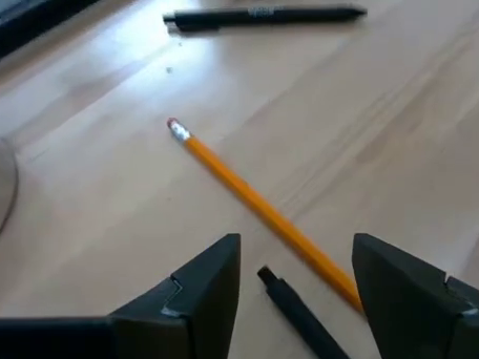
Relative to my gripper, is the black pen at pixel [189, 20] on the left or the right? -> left
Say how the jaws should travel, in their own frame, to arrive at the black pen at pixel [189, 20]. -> Left: 70 millimetres, up: 88 millimetres, forward: 173 millimetres
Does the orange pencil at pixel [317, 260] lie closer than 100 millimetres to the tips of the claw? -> Yep
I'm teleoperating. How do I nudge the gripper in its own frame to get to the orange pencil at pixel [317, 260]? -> Right: 11 millimetres, down: 29 millimetres, forward: 41 millimetres
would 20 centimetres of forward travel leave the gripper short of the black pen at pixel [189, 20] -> Nope
